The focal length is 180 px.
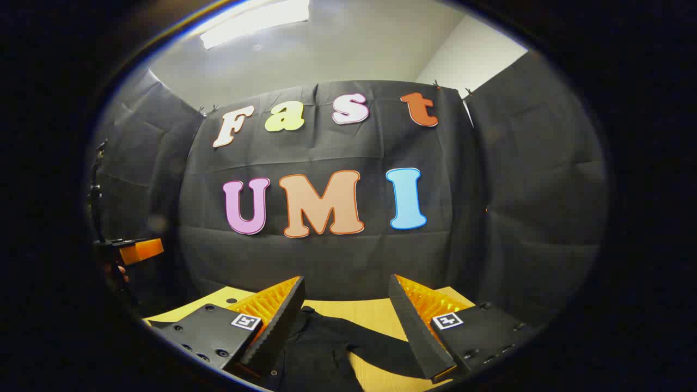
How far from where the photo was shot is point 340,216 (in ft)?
2.42

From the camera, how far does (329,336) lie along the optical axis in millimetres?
381

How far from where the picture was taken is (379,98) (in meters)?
0.81

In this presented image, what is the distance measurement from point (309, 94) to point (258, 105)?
0.34 metres

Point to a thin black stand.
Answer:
(95, 193)

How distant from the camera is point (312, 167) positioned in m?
0.77

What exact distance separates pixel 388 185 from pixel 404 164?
145 mm

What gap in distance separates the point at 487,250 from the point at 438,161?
0.60 m

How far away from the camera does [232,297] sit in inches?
23.90

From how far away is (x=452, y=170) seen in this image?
740 millimetres

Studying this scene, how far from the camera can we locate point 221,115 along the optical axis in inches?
34.21

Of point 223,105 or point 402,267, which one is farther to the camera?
point 223,105

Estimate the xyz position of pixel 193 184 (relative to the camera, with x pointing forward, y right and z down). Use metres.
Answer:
(0.782, -0.917, -0.198)

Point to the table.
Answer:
(359, 310)

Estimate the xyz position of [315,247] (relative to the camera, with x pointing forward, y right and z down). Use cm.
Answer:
(72.9, -11.8, 16.4)

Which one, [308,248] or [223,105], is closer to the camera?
[308,248]

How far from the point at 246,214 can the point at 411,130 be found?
0.94 meters

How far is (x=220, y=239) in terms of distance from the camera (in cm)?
74.7
